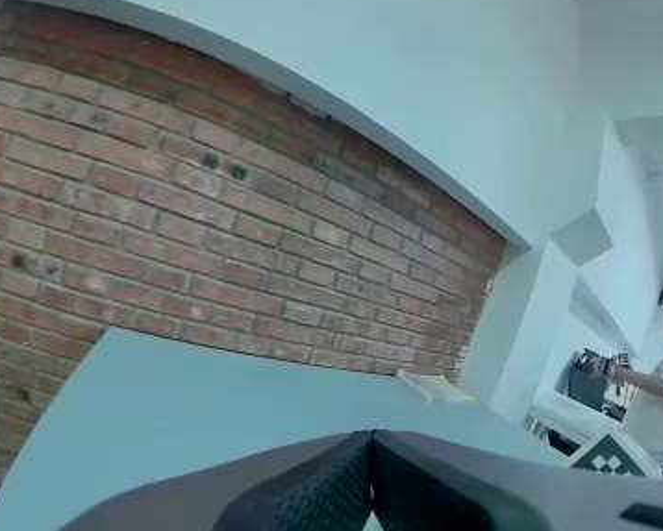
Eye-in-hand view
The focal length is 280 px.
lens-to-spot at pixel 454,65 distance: 27.9 inches
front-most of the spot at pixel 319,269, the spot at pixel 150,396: the spot at pixel 150,396
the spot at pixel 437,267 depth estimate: 37.8 inches
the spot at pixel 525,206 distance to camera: 35.8 inches
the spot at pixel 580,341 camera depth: 68.5 inches
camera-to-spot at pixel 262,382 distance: 24.1 inches
